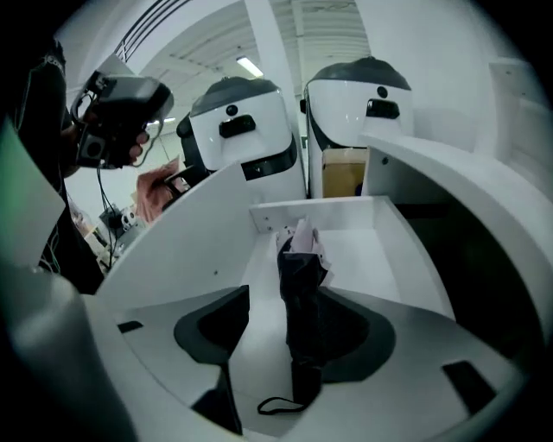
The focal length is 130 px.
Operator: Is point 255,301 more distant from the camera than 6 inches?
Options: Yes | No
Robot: Yes
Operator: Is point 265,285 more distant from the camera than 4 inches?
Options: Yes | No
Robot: Yes
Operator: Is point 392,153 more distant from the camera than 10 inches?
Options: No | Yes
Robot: No
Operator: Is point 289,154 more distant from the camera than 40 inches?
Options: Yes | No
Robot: No
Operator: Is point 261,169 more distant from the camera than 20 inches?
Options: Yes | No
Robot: Yes
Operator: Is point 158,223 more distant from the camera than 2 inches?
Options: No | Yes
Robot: Yes
